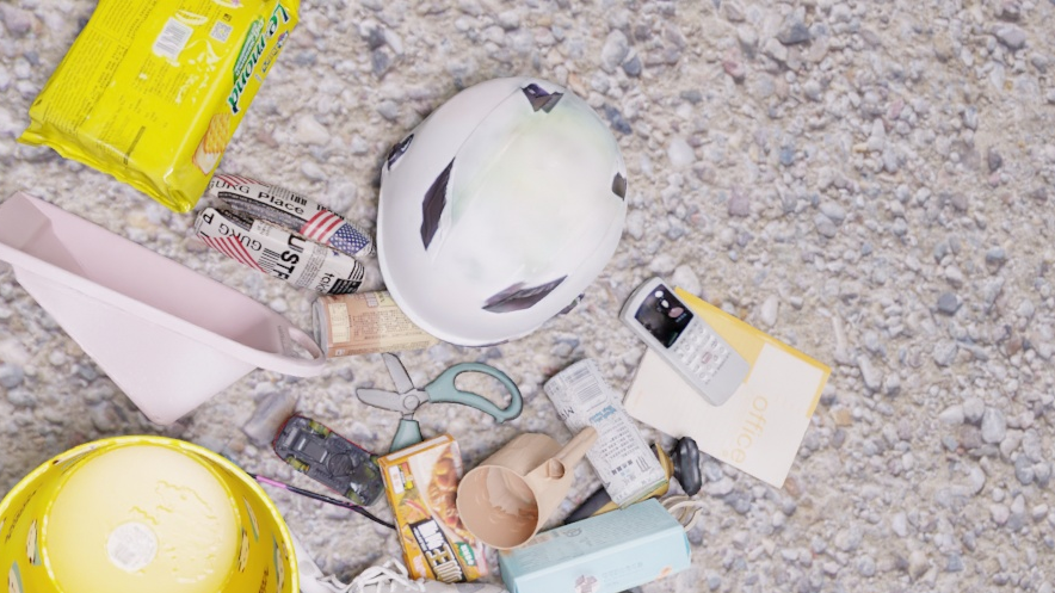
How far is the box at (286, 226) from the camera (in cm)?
101.0
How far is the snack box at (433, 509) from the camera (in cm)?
105.8
